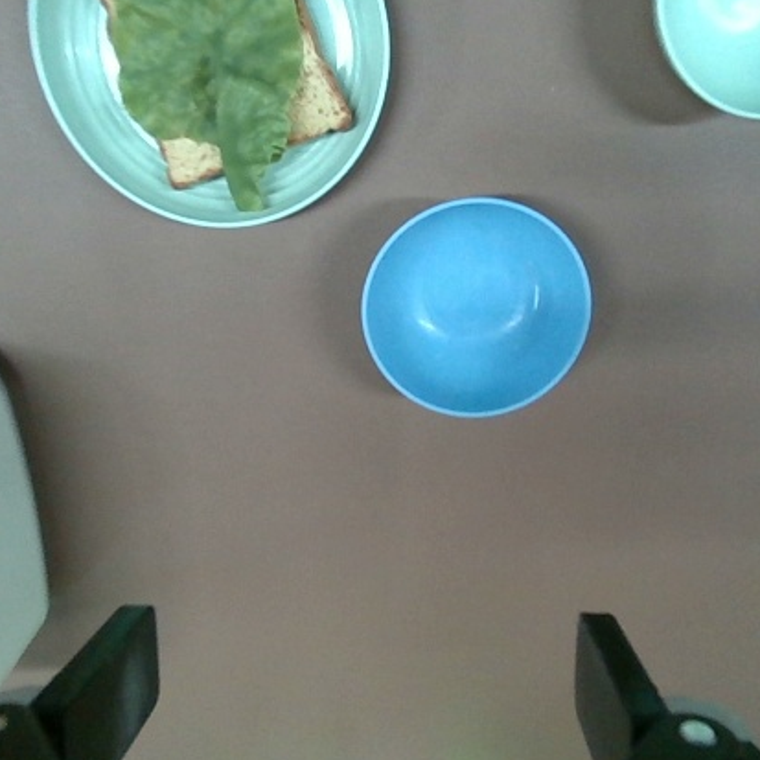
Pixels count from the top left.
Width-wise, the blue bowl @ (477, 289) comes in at 135 mm.
